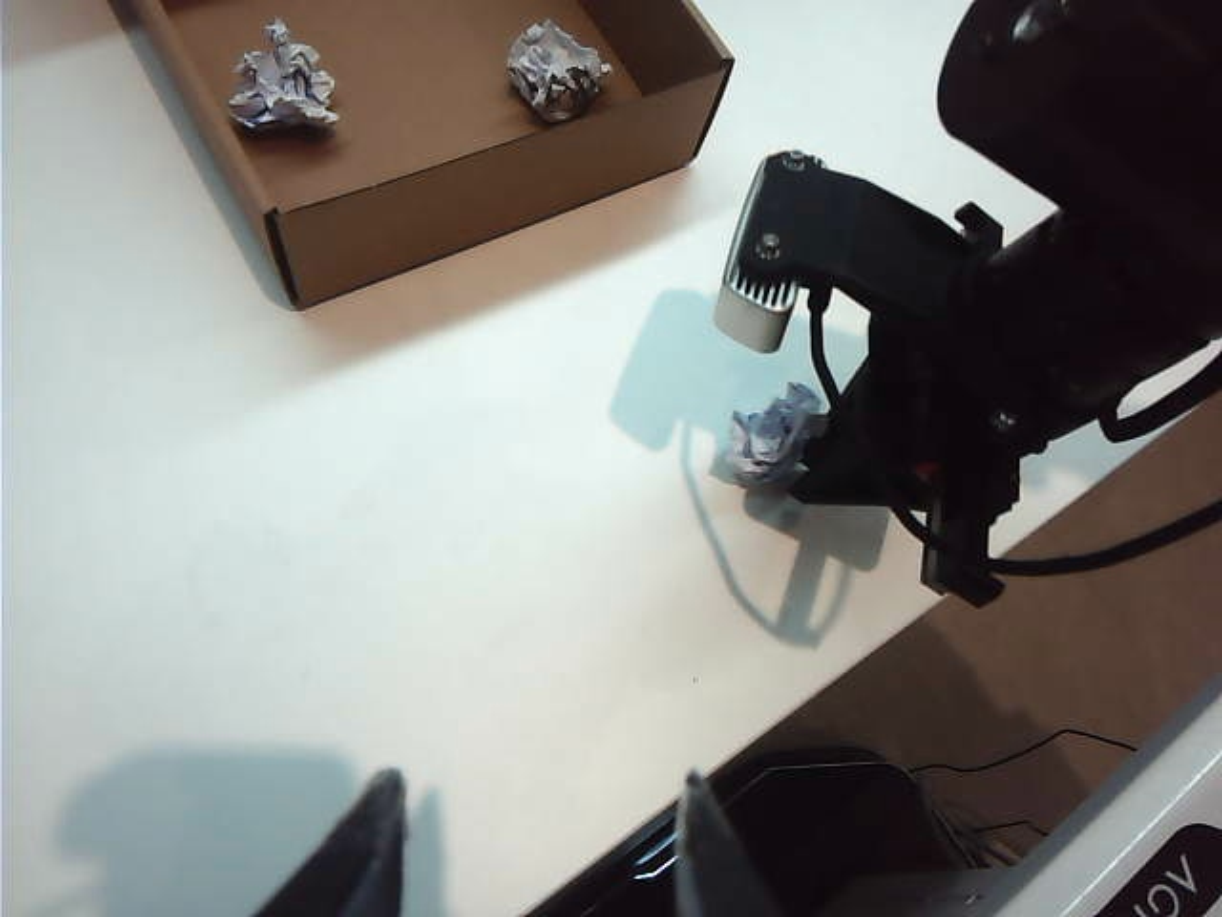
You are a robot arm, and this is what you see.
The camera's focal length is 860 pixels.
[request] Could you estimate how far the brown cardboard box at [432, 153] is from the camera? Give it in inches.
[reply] ~15.7 in.
